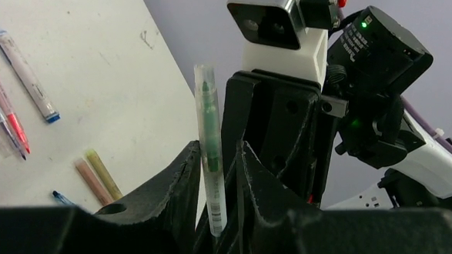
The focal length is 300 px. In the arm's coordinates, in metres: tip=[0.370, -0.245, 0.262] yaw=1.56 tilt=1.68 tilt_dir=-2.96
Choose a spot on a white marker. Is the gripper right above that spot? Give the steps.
White marker: at (9, 49)
Where the gripper would land: below the image
Offset right in the image ≈ -0.084 m
Offset up in the image ≈ 0.202 m
Image right, in the arm's axes = (cos(yaw), sin(yaw)) = (cos(1.56), sin(1.56)) = (0.011, 1.000)
Image up, in the arm's axes = (-sin(yaw), cos(yaw)) = (-1.000, 0.011)
Move = offset right * image right + offset up * image up = -0.084 * (0.011, 1.000) + 0.202 * (-1.000, 0.011) = (-0.203, -0.082) m
New position = tip + move = (0.370, -0.245) + (-0.203, -0.082) = (0.167, -0.327) m
Length of the move = sqrt((-0.203)^2 + (-0.082)^2) = 0.219 m
Lined up (within 0.02 m)? 0.219 >= 0.02, so no
